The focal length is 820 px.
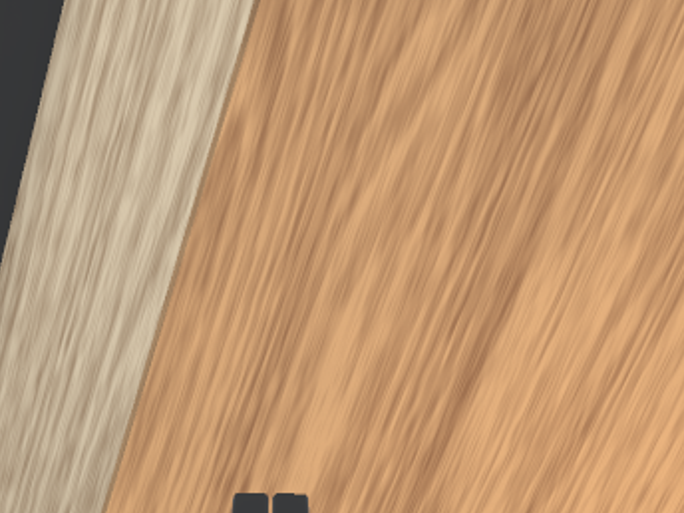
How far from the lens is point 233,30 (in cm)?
102.2

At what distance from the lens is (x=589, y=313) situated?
297 millimetres

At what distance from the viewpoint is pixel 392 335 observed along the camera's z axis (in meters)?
0.292

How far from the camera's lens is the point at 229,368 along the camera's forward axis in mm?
290

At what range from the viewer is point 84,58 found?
3.328 ft

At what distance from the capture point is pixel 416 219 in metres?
0.283

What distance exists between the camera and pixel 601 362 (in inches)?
11.89

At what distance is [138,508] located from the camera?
30.1 centimetres

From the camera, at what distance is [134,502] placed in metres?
0.301
